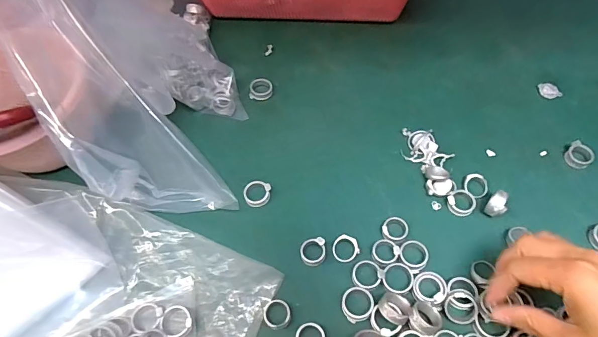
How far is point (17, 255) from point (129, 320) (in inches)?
4.35

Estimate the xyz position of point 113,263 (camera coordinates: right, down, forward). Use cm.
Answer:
(-16.5, 8.5, 35.5)

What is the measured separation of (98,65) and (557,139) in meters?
0.449

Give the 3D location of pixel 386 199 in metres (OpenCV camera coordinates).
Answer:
(0.084, 0.030, 0.382)

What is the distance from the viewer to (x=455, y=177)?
15.51 inches

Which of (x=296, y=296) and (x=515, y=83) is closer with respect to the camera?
(x=296, y=296)

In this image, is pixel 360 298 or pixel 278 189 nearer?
pixel 360 298

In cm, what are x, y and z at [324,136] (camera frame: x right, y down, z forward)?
(2.7, -3.4, 42.3)

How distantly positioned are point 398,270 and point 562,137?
0.741ft

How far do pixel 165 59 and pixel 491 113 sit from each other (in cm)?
36.3

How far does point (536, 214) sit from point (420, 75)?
0.636 ft

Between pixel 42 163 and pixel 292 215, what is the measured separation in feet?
0.865

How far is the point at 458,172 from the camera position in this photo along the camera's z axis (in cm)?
39.5

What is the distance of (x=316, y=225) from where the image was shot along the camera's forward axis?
372mm

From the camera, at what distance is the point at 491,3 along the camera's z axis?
0.518 m

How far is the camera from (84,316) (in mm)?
351

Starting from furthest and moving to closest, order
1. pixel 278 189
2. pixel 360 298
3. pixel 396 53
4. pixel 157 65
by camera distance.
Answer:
pixel 396 53, pixel 157 65, pixel 278 189, pixel 360 298

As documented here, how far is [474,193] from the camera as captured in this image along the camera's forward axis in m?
0.377

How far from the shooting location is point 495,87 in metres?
0.447

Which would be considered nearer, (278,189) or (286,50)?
(278,189)

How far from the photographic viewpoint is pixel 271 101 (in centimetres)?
45.2

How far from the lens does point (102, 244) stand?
35.6 centimetres

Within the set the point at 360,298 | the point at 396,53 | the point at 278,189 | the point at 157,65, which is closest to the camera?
the point at 360,298
